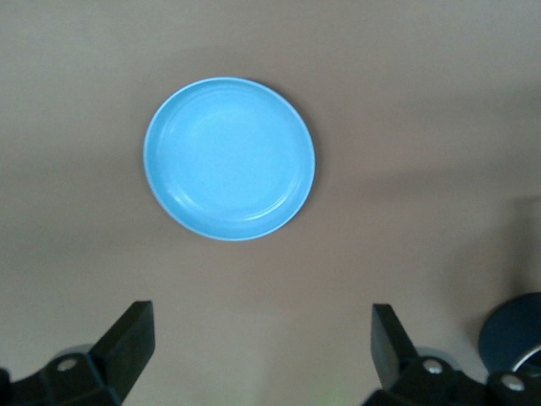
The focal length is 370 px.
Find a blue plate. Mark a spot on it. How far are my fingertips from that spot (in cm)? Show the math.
Where the fingertips would meet: pixel (266, 312), depth ≈ 16.4 cm
Blue plate: pixel (229, 162), depth ≈ 44.7 cm
Ahead = object depth − fingertip depth = 44.7 − 16.4 = 28.3 cm
Right of the fingertips ≈ -6.3 cm
Down from the fingertips ≈ -7.8 cm
Total distance = √(ahead² + right² + down²) = √(28.3² + (-6.3)² + (-7.8)²) = 30.0 cm
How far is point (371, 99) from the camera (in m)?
0.42
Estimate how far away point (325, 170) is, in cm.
45.4
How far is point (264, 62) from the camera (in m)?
0.41
